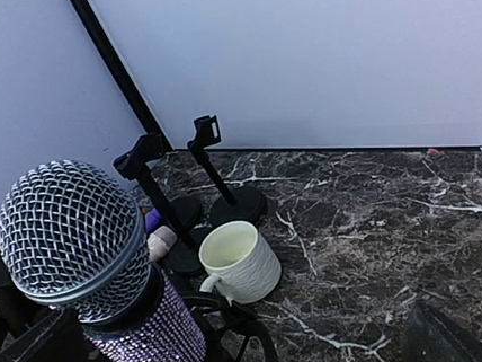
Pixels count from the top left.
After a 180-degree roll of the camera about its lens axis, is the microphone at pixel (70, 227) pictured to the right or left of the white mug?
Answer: right
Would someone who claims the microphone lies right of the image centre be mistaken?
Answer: yes
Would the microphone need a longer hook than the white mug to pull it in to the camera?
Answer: no
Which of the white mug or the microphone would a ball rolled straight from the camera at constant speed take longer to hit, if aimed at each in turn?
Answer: the white mug
